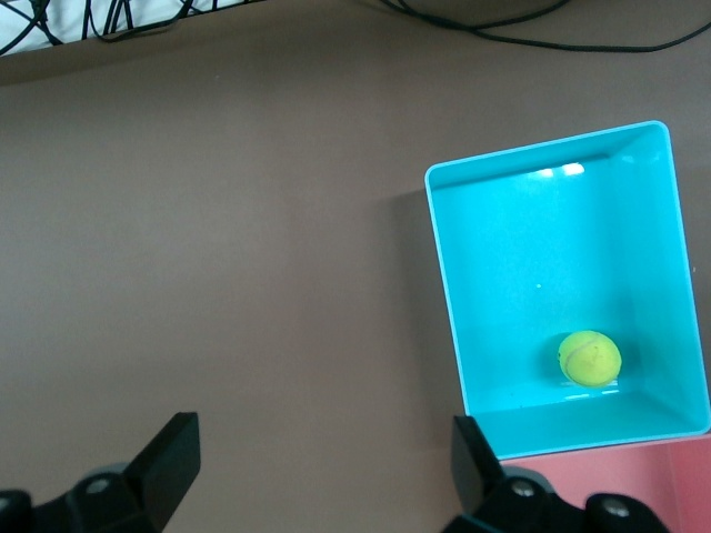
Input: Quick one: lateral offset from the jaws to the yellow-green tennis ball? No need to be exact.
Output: Right by 11 inches
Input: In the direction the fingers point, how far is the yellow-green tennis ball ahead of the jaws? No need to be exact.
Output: 12 inches
